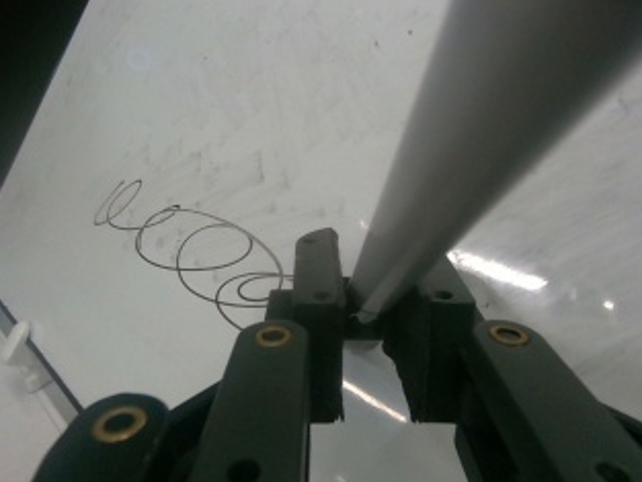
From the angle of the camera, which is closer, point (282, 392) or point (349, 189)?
point (282, 392)

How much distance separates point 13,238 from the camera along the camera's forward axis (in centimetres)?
27.0

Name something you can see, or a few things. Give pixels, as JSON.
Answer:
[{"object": "pen", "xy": [493, 150]}]

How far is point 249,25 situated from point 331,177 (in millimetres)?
93

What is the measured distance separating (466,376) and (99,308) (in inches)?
6.98

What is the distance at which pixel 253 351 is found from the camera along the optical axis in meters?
0.068

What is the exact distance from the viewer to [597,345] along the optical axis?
9.5 cm

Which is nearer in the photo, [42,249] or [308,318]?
[308,318]

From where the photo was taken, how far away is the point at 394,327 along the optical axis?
92mm

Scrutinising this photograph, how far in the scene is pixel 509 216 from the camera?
0.112 meters

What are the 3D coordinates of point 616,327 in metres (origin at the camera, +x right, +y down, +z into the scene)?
(0.063, 0.018, 0.094)

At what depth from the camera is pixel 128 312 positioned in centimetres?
18.8

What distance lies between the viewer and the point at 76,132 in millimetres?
259

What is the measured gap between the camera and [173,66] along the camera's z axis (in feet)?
0.719

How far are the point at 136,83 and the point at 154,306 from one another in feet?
0.418

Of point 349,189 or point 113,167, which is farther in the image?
point 113,167

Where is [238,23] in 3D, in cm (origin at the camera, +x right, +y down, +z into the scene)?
(-3.7, -9.7, 19.8)

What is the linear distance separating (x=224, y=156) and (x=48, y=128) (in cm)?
17.5
